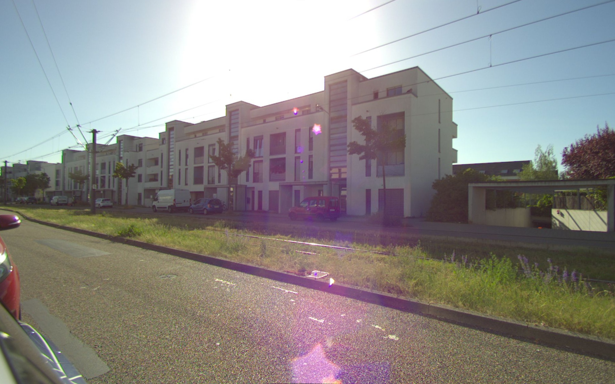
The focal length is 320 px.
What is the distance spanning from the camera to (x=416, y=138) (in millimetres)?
26532

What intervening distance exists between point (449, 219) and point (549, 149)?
4069cm

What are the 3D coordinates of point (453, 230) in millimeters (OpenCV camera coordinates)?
(7825, 2023, 16619)

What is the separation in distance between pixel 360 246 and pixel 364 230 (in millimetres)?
6020

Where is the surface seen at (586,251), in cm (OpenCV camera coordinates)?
(812, 169, 915)

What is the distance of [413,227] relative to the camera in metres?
18.5

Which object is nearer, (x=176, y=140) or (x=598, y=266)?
(x=598, y=266)

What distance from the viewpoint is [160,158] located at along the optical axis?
52001 millimetres

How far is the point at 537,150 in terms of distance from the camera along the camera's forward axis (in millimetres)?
49925

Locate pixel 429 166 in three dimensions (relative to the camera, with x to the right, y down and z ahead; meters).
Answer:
(11.37, -2.13, 28.73)

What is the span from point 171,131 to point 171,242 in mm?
47031

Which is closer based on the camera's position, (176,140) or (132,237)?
(132,237)

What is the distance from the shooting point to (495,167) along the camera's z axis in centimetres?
6621

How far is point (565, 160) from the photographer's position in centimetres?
2853

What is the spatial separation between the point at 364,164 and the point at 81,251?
2285cm

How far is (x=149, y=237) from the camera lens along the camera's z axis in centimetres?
981

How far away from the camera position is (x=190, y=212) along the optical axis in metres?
31.9

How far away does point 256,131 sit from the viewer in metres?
37.3

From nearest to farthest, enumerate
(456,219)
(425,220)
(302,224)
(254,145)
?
(302,224), (456,219), (425,220), (254,145)

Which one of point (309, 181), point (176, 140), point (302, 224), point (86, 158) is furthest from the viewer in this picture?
point (86, 158)

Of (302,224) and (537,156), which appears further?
(537,156)

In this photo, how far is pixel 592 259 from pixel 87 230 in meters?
16.7

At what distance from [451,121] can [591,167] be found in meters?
13.3
